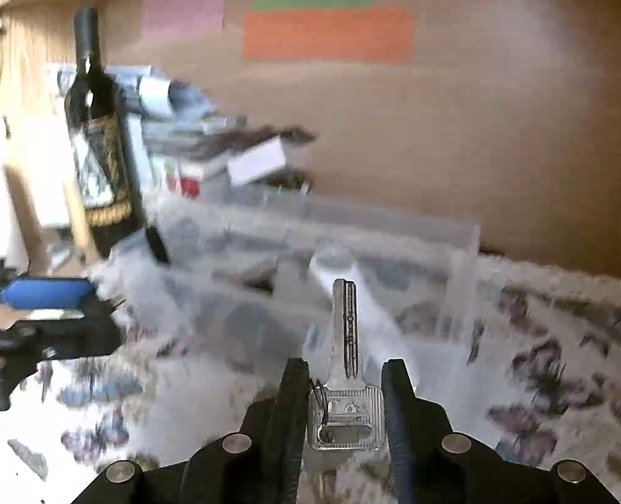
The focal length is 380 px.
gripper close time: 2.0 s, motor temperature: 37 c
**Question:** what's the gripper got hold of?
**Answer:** a silver key

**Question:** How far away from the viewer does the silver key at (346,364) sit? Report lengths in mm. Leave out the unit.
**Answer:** 108

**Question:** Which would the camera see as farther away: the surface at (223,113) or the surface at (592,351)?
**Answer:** surface at (223,113)

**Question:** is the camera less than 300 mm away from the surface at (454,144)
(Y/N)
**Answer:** N

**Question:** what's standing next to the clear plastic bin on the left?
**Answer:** a dark bottle with a gold and white label is standing to the left of the bin.

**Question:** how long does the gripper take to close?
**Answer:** the gripper takes 2.0 s to close.

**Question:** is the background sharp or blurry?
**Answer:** blurry and a bit hazy

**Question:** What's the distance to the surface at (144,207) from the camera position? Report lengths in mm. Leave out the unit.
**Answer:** 429

